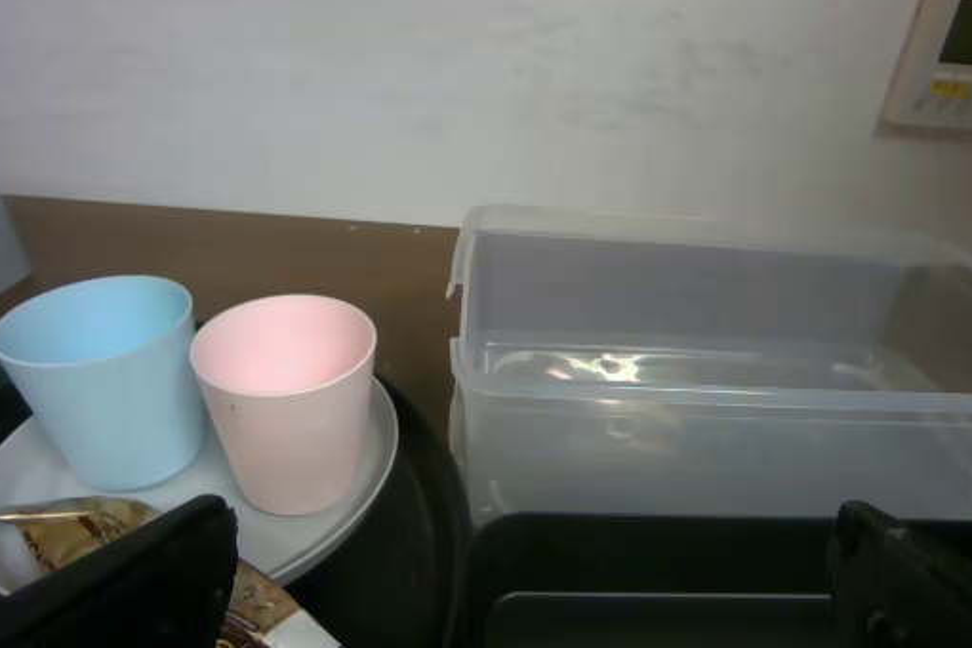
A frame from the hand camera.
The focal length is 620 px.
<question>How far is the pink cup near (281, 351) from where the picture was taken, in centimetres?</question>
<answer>30.1 centimetres, roughly.</answer>
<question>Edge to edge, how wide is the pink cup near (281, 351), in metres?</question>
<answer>My estimate is 0.065 metres.</answer>
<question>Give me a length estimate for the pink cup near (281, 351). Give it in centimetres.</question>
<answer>10.3 centimetres.</answer>
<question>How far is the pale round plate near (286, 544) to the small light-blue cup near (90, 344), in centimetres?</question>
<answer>roughly 14.0 centimetres</answer>
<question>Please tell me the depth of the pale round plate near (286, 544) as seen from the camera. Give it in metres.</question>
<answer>0.280 metres or so.</answer>
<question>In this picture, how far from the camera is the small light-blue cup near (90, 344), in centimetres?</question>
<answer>Estimated at 30.2 centimetres.</answer>
